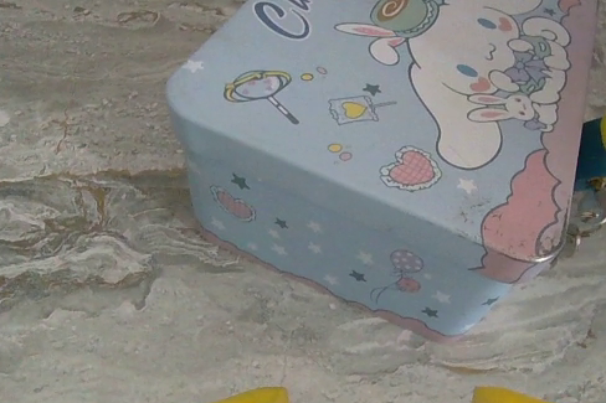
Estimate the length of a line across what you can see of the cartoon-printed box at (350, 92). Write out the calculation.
Physical size ≈ 12.7 cm
Opposite edges: (217, 33), (572, 191)
Size in pixels = √((572 − 217)² + (191 − 33)²) = 389 px
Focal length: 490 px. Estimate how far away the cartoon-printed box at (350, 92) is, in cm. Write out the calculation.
Depth = focal length × physical size ÷ size in pixels = 490 × 12.7 ÷ 389 = 16.0 cm
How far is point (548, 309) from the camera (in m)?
0.22
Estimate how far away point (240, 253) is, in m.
0.20
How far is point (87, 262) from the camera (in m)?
0.19
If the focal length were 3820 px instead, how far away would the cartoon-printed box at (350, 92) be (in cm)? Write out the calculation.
Depth = focal length × physical size ÷ size in pixels = 3820 × 12.7 ÷ 389 = 124.7 cm
